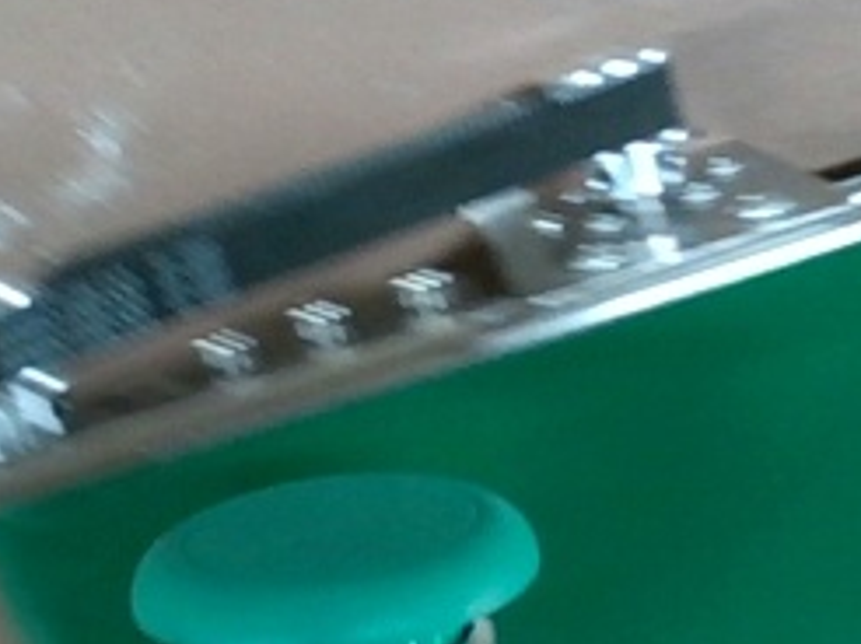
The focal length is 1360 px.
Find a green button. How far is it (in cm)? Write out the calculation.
Pixel: (323, 586)
Endpoints: (134, 589), (523, 589)
Size in pixels = 523 - 134 = 389 px
Physical size ≈ 3.7 cm
Distance from the camera = focal length × physical size / size in pixels = 1360 × 3.7 / 389 = 12.9 cm
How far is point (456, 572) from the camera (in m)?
0.13
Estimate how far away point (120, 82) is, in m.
0.23
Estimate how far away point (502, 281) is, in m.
0.20
